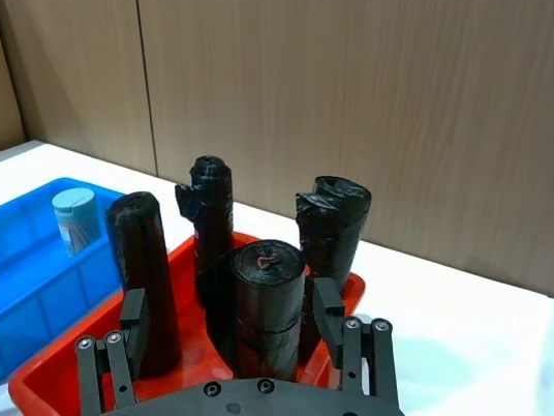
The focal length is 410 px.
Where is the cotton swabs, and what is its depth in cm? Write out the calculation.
Location: (75, 219)
Edges: (59, 225), (98, 213)
Apparent size = sqrt((98 - 59)^2 + (225 - 213)^2) = 41 px
True size: about 4.7 cm
Depth = focal length * true size / apparent size = 410 * 4.7 / 41 = 47.0 cm
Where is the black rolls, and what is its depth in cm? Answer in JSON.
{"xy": [266, 318], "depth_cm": 23.2}
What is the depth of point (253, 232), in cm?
57.1
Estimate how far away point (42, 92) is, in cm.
84.7
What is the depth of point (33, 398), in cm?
26.5
